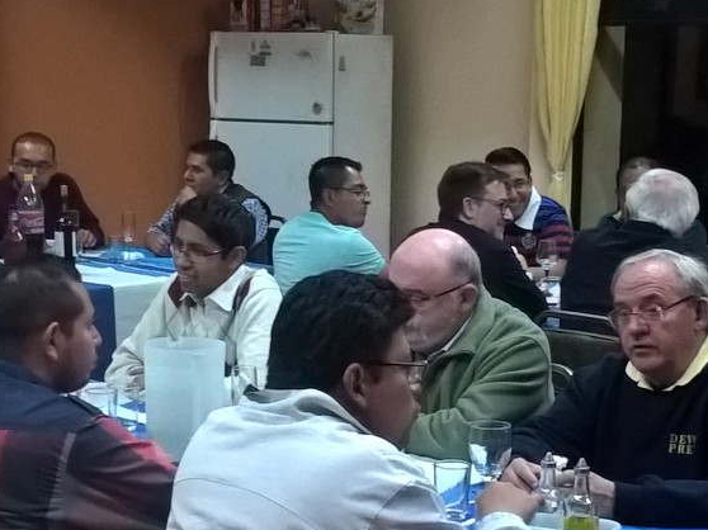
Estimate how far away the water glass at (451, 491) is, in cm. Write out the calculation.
Edges: (451, 460), (461, 522)
Actual size ≈ 11.2 cm
Size in pixels = √((461 - 451)² + (522 - 460)²) = 63 px
Focal length ≈ 1700 px
Distance from the camera = focal length · actual size / size in pixels = 1700 · 11.2 / 63 = 302.2 cm
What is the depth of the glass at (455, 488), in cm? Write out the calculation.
Edges: (447, 460), (465, 522)
Actual size ≈ 11.5 cm
Size in pixels = √((465 - 447)² + (522 - 460)²) = 65 px
Distance from the camera = focal length · actual size / size in pixels = 1700 · 11.5 / 65 = 300.8 cm
